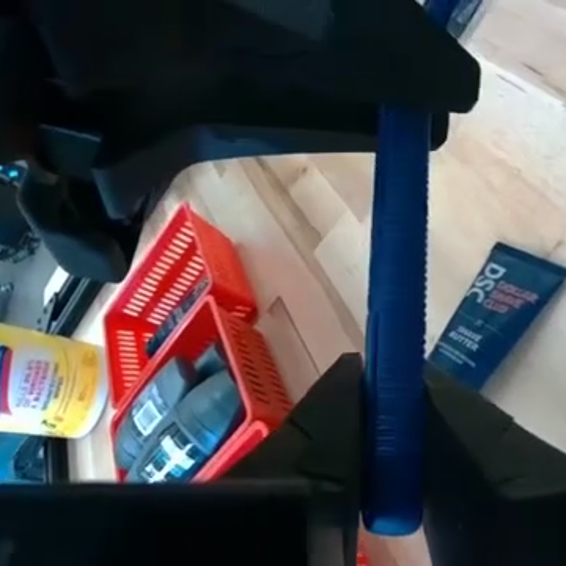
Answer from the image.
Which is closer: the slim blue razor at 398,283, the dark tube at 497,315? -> the slim blue razor
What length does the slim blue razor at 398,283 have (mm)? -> roughly 77 mm
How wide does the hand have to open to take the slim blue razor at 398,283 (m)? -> roughly 0.010 m
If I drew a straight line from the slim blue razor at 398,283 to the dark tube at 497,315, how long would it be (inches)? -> roughly 6.9 in
